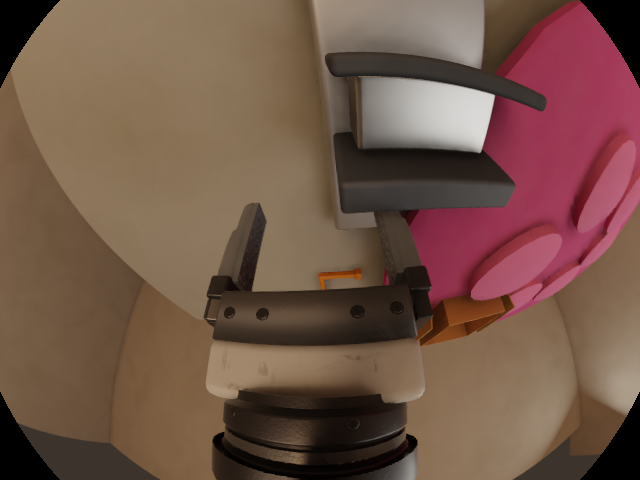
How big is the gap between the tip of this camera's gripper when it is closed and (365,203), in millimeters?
36

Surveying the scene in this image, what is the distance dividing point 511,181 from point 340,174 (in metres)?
0.104

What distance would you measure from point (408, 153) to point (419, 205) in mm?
32

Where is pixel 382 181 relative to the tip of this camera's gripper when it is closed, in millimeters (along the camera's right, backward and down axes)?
(30, 36, -7)

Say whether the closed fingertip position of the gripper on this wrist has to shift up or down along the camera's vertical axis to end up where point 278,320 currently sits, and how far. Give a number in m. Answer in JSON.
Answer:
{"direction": "down", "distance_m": 0.047}

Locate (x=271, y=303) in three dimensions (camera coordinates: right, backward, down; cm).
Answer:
(-1.7, -7.0, 2.2)

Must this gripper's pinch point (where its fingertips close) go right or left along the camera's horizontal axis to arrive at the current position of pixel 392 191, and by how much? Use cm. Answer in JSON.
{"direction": "right", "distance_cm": 3.6}

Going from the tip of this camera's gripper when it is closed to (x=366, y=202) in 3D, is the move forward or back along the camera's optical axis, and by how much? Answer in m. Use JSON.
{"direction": "back", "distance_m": 0.027}

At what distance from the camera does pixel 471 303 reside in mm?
294

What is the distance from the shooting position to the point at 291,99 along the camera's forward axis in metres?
0.132

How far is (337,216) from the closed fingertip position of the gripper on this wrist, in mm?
75

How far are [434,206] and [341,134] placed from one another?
0.077 meters

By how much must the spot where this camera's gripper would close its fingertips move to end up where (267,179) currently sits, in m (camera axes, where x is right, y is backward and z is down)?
(-0.047, -0.060, -0.036)

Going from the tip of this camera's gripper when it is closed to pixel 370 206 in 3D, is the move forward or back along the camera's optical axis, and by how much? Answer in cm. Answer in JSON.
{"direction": "back", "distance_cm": 2.6}

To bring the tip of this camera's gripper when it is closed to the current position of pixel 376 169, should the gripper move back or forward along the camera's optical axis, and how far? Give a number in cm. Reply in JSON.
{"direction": "back", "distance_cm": 2.9}

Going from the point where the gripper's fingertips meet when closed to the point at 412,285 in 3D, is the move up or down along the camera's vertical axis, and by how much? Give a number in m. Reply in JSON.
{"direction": "down", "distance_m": 0.038}

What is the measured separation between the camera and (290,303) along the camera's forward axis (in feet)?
0.226

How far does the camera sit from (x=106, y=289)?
1.425m

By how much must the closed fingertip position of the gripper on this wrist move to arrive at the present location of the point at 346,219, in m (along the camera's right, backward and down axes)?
(0.027, -0.075, 0.001)

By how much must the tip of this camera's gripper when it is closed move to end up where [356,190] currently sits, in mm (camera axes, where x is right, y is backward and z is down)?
(18, 33, -2)
